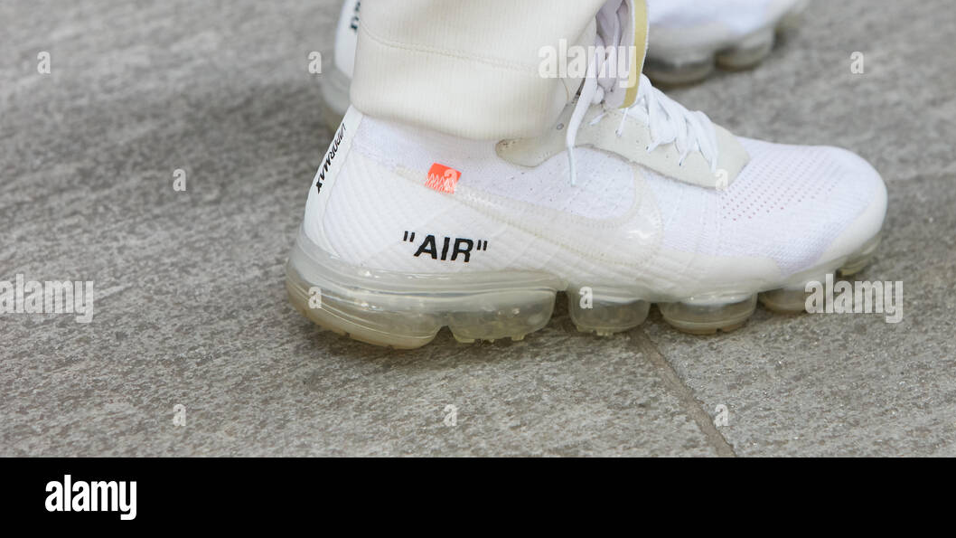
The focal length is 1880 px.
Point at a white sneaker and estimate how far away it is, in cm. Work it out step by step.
Pixel: (574, 221)
Opposite edges: (296, 245), (884, 198)
Size in pixels = √((884 − 296)² + (245 − 198)²) = 590 px
Physical size ≈ 28.7 cm
Distance = focal length × physical size / size in pixels = 1880 × 28.7 / 590 = 91.5 cm
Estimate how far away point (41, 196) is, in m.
1.03
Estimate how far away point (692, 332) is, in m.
0.96
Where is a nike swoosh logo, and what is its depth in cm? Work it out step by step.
Pixel: (575, 225)
Opposite edges: (396, 171), (661, 237)
Size in pixels = √((661 − 396)² + (237 − 171)²) = 273 px
Physical size ≈ 13.3 cm
Distance = focal length × physical size / size in pixels = 1880 × 13.3 / 273 = 91.6 cm
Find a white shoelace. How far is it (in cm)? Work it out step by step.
Pixel: (645, 102)
Opposite edges: (591, 57), (716, 170)
Size in pixels = √((716 − 591)² + (170 − 57)²) = 169 px
Physical size ≈ 8.3 cm
Distance = focal length × physical size / size in pixels = 1880 × 8.3 / 169 = 92.3 cm
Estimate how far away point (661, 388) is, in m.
0.92
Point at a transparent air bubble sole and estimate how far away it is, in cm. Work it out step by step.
Pixel: (506, 303)
Opposite edges: (290, 298), (858, 270)
Size in pixels = √((858 − 290)² + (298 − 270)²) = 569 px
Physical size ≈ 27.7 cm
Distance = focal length × physical size / size in pixels = 1880 × 27.7 / 569 = 91.5 cm
